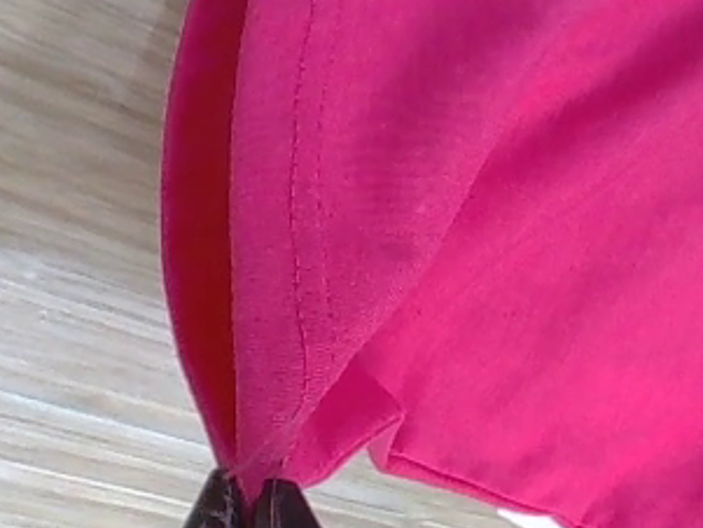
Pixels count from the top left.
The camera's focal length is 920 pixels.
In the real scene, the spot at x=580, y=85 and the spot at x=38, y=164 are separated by 0.123 m, point to point.
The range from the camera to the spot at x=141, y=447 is 0.217 m.
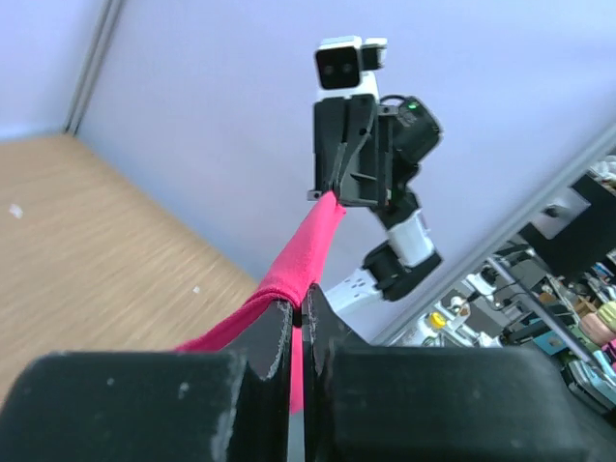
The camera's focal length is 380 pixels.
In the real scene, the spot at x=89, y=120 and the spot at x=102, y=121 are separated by 0.041 m, point to point.
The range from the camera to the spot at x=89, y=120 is 1.020 m.
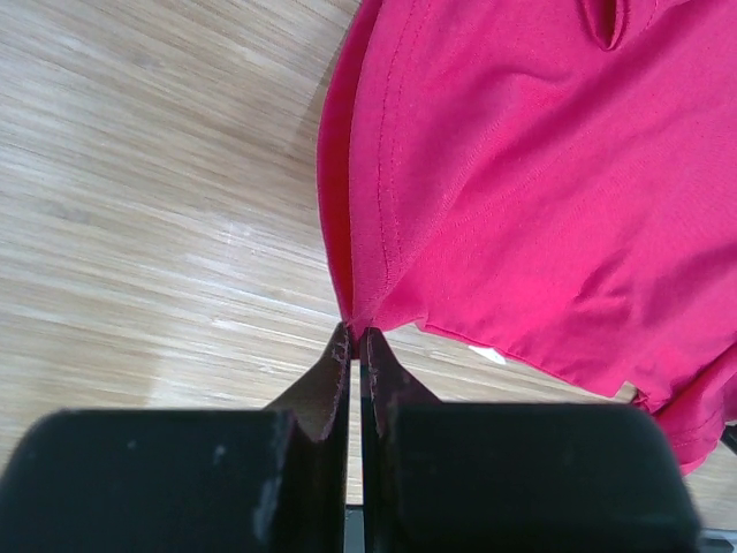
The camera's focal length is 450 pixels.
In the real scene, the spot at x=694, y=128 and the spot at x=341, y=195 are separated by 0.202 m, point to point.
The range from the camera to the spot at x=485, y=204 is 0.222 m.
